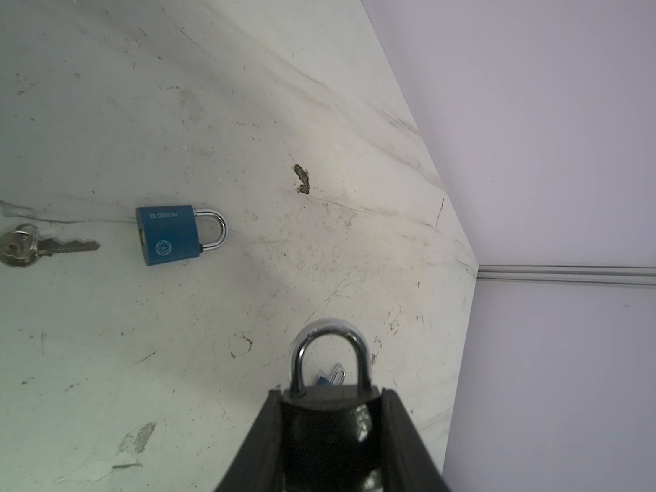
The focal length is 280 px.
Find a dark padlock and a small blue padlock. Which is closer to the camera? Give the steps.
Dark padlock: at (331, 416), depth: about 8.4 cm
Small blue padlock: at (166, 224), depth: about 19.9 cm
Depths: 8.4 < 19.9
Closer: dark padlock
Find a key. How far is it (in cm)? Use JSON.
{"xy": [21, 247], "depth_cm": 15.7}
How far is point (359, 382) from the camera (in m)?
0.10
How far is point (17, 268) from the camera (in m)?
0.16
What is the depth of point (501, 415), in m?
0.62
